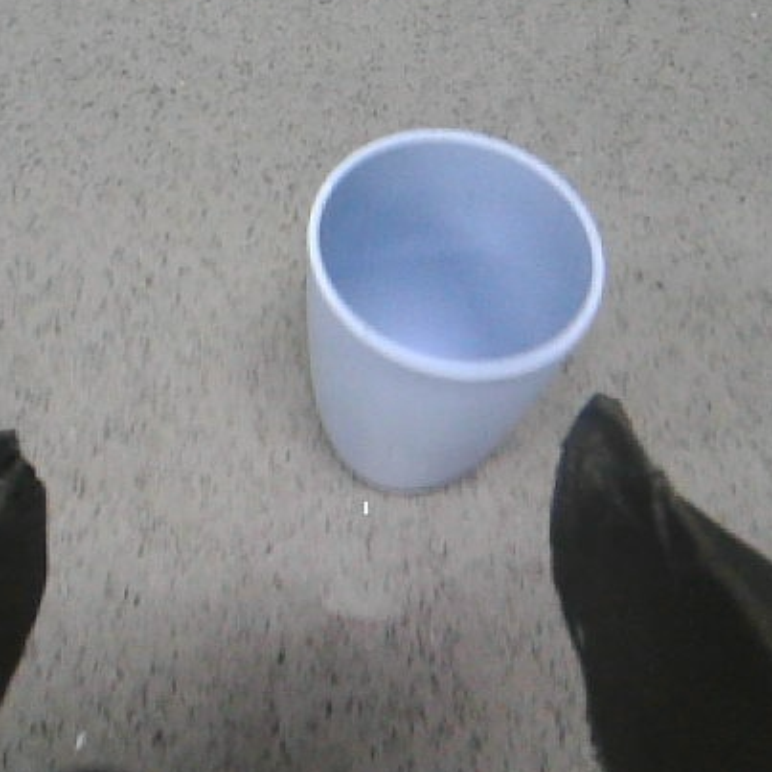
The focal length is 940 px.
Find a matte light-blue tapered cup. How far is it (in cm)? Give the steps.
Position in the image: (456, 251)
Edges: (455, 131), (455, 477)
Size in the image = 477 − 131 = 346 px
True size ≈ 10.7 cm
Depth = focal length × true size ÷ size in the image = 940 × 10.7 ÷ 346 = 29.1 cm
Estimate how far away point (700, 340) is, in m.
0.364
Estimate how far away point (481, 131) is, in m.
0.421
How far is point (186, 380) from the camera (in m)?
0.338
